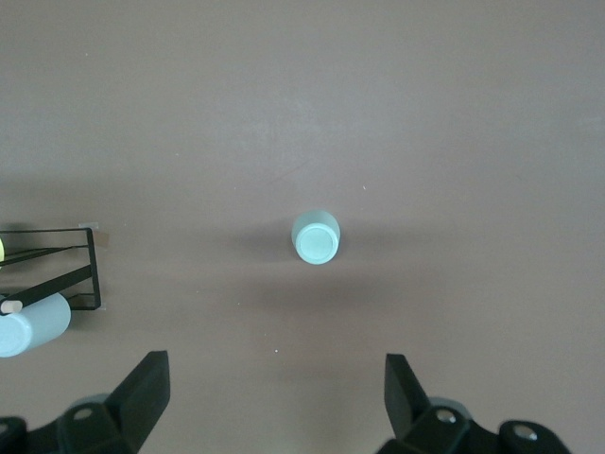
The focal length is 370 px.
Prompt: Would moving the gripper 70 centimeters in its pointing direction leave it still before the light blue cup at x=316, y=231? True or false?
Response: false

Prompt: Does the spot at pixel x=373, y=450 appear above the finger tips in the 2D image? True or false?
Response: false

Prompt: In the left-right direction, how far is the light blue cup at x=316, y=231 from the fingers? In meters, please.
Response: 0.029 meters to the right

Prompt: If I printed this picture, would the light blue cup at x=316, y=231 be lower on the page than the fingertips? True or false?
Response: false

